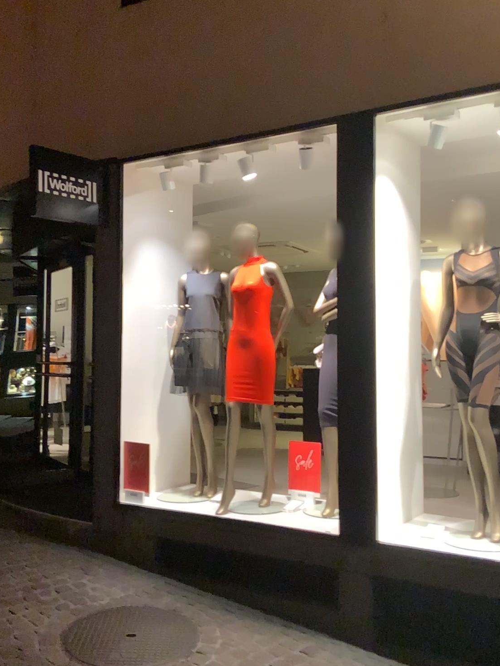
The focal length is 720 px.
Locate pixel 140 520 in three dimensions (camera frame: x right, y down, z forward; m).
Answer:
(-0.73, 1.24, 4.84)

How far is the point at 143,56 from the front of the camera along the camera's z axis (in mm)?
4881

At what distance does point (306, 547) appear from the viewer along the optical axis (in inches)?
164

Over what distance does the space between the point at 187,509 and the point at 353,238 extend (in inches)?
78.9

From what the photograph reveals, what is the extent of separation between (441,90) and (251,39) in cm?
133

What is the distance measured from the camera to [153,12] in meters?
4.84

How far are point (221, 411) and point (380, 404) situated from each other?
45.6 inches

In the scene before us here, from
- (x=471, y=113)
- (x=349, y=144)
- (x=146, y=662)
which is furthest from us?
(x=349, y=144)

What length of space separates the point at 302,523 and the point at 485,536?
102 centimetres

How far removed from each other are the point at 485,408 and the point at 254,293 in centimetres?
163

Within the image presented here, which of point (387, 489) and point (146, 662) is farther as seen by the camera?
point (387, 489)

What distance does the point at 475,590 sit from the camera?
3.60m

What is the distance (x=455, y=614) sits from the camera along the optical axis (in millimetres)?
3656

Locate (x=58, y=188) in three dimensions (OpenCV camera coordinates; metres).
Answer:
(-1.30, -0.99, 4.91)

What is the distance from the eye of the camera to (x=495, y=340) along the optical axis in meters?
3.92

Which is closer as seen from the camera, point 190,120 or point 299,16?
point 299,16

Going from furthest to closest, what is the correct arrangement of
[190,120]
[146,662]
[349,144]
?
[190,120] > [349,144] > [146,662]

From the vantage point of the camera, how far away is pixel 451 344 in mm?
4027

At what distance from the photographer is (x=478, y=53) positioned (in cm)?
363

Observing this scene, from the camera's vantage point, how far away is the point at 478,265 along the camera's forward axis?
3.97 metres

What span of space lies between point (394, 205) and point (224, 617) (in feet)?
8.39

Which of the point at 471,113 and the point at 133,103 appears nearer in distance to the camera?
the point at 471,113

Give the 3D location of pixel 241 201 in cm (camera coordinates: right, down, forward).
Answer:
(-6, -90, 493)
